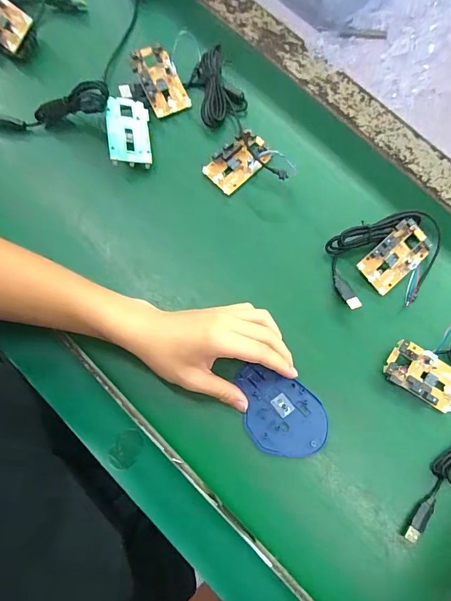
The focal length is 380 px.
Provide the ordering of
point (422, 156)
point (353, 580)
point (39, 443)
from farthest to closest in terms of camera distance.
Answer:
point (422, 156) > point (39, 443) > point (353, 580)

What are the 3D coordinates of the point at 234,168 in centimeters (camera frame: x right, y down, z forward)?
(1.5, -14.8, 47.9)

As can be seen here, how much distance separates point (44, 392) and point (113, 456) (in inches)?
3.93

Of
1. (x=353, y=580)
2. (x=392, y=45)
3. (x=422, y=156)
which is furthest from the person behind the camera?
(x=392, y=45)

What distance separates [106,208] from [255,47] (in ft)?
0.933

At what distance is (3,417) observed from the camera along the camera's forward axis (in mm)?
370

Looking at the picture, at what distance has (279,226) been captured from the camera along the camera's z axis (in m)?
0.448

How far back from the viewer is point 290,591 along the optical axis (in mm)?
306

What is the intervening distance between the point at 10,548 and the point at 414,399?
38.6 cm

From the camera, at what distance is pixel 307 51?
0.530 metres

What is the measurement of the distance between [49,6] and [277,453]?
0.651 metres

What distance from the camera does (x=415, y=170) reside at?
45.2 cm

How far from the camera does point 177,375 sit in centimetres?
35.3

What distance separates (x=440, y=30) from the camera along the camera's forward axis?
0.526 metres

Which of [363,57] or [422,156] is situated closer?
[422,156]

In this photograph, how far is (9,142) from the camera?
1.816ft

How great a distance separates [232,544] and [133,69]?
551 mm

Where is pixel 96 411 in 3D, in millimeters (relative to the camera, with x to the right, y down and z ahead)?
(-129, 116, 391)

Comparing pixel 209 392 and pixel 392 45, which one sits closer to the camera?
pixel 209 392

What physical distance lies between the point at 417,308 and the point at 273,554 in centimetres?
29.1

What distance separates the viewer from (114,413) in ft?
1.271

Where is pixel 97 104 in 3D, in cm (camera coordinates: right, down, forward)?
(-13.8, -21.2, 49.3)

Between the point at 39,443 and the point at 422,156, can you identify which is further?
the point at 422,156
